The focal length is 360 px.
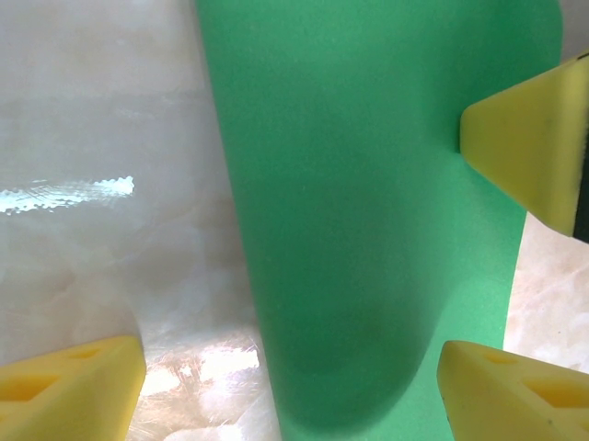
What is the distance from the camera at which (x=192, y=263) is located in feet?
0.302

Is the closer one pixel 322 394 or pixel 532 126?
pixel 532 126

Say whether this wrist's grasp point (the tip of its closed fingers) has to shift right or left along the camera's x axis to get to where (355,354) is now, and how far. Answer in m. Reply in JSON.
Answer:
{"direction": "right", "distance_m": 0.018}

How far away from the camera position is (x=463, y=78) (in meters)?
0.095

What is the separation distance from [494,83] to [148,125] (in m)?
0.092

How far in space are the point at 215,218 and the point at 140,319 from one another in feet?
0.105

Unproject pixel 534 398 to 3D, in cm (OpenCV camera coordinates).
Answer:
(4.4, 3.1, 6.3)

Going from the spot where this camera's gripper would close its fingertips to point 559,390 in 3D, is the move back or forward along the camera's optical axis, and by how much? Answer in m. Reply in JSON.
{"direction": "back", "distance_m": 0.022}

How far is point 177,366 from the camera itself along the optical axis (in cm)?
9.7

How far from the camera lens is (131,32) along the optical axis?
7.7 cm

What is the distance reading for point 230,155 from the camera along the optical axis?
0.287 ft

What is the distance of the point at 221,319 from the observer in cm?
9.7

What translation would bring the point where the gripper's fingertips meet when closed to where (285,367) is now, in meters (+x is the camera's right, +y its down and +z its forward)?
(-0.002, 0.005, 0.006)

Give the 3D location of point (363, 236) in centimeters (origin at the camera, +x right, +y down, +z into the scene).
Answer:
(2.0, 0.3, 9.5)

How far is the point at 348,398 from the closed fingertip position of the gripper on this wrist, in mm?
26

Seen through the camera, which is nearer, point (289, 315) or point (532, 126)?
point (532, 126)

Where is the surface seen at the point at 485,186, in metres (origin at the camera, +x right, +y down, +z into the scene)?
(0.057, -0.011, 0.105)

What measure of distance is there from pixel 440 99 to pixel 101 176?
8.6 cm

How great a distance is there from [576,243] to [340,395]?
100mm

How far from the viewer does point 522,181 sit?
71 millimetres

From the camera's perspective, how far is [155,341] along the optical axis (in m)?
0.094

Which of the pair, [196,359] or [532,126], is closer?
[532,126]

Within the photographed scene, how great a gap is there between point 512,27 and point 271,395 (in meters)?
0.124

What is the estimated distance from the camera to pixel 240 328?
9.9 cm

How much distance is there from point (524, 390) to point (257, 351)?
6.4cm
